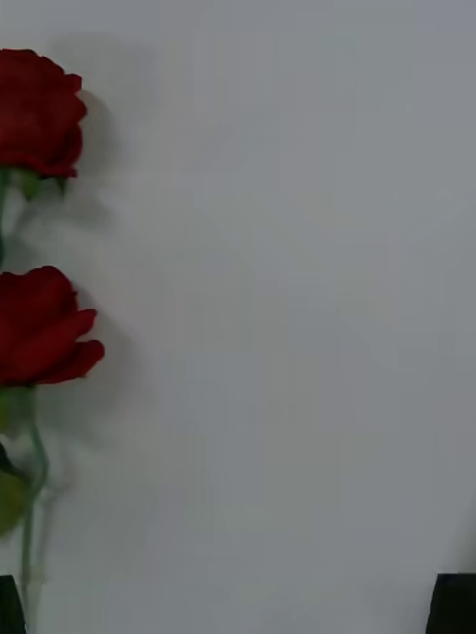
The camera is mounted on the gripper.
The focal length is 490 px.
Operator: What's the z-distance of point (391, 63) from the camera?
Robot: About 277 mm.
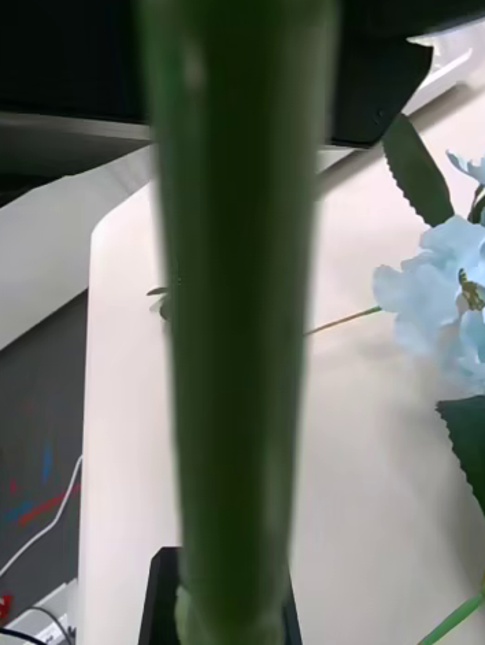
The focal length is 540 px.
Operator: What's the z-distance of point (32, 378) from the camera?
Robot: About 2396 mm.
